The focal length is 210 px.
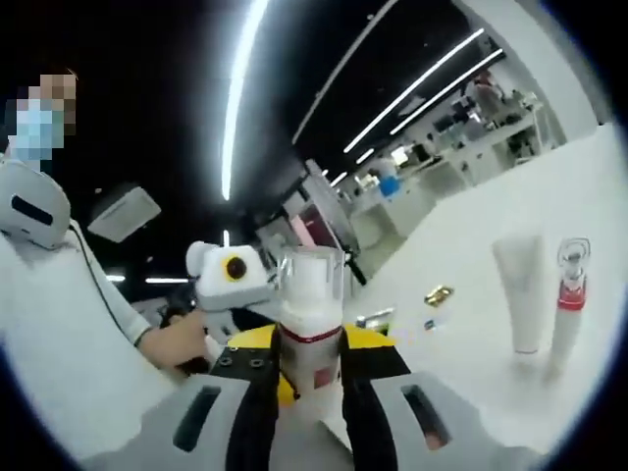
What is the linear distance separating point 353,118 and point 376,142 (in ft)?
3.481

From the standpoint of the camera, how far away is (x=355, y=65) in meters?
2.435

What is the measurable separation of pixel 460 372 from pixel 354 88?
4.061m

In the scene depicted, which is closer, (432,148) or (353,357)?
(353,357)

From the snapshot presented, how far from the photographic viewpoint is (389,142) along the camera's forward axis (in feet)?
14.607

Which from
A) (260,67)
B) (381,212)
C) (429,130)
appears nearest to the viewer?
(260,67)

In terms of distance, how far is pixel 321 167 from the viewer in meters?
5.364

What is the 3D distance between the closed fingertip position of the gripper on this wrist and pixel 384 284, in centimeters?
60.7

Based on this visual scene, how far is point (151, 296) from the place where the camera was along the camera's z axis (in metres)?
3.196

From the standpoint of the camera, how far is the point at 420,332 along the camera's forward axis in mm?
350

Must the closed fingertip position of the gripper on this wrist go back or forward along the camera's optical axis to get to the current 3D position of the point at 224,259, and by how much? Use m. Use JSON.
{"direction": "forward", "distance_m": 0.069}

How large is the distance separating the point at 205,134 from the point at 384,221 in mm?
3059

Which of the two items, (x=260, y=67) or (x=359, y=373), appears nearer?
(x=359, y=373)

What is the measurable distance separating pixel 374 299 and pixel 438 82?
4913 millimetres

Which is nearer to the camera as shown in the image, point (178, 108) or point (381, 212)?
point (178, 108)

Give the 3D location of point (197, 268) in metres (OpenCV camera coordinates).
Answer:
(-0.124, 0.035, 0.204)

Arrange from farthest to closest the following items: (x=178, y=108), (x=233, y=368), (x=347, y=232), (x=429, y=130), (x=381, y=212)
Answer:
(x=429, y=130)
(x=381, y=212)
(x=178, y=108)
(x=347, y=232)
(x=233, y=368)

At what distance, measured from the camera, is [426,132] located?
3.918 m

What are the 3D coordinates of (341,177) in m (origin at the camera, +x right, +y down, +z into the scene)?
(0.817, -1.543, 5.181)

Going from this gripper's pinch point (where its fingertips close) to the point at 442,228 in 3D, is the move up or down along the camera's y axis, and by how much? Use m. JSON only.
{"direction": "up", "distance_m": 0.091}

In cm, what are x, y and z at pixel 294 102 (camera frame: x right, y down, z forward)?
(-23.6, -205.9, 270.7)

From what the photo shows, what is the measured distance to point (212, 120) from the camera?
6.310 ft

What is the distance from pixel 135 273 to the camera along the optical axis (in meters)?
3.121

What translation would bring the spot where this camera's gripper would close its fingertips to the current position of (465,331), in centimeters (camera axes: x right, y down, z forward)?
(26.1, 11.1, 13.4)

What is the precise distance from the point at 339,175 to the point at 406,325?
16.927 ft

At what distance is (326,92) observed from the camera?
271.6 cm

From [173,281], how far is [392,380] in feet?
15.098
